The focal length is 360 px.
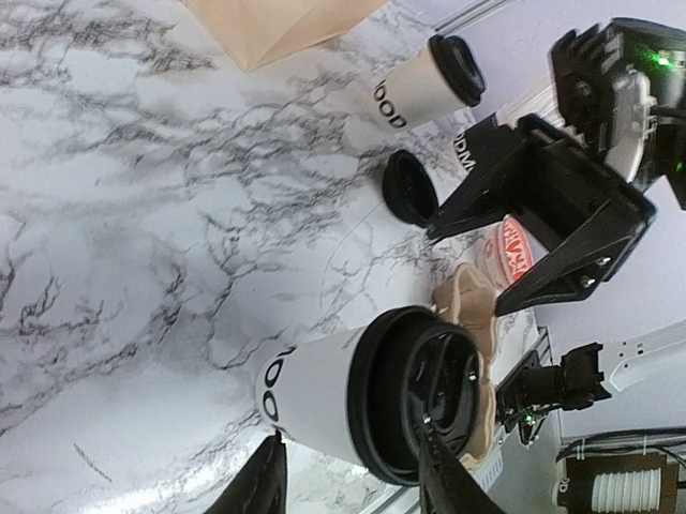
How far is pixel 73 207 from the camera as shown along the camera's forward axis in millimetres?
163

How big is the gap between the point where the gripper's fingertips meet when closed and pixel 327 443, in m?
0.07

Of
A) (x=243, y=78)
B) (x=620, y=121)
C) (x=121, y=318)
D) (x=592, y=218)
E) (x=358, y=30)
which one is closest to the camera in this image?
(x=620, y=121)

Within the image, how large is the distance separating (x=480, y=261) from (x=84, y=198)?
1.496 ft

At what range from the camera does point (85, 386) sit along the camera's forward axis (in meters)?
0.15

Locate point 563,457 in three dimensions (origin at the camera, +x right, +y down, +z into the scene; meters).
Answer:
(0.469, 0.425, 0.622)

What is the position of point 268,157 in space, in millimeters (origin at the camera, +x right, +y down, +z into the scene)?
(-64, -84, 273)

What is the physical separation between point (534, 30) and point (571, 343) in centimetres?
68.2

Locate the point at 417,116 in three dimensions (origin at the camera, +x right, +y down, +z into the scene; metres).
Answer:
(0.074, -0.162, 0.368)

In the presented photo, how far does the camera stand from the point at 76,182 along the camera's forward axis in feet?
0.55

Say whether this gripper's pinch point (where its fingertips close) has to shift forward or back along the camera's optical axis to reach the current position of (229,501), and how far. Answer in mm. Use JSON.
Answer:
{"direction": "back", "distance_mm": 32}

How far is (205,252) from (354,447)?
151 millimetres

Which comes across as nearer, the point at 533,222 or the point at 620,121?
the point at 620,121

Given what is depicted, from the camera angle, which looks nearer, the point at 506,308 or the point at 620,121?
the point at 620,121

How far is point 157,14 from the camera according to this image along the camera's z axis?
8.69 inches

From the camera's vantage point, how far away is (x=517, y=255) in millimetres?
508

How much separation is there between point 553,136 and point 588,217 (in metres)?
0.05

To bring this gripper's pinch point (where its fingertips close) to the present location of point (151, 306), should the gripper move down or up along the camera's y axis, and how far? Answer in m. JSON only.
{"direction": "up", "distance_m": 0.029}

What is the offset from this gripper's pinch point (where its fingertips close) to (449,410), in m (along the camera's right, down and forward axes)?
(0.044, 0.013, 0.058)

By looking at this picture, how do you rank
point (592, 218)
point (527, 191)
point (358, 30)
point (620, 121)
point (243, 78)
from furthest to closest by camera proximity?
point (358, 30) → point (243, 78) → point (527, 191) → point (592, 218) → point (620, 121)

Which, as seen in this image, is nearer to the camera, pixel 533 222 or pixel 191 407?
pixel 191 407

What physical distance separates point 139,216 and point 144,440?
130mm

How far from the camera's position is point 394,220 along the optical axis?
371mm

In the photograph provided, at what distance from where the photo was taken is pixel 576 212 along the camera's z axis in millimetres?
174

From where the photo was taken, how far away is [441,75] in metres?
0.31

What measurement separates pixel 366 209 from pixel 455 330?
0.667 feet

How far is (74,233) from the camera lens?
0.16m
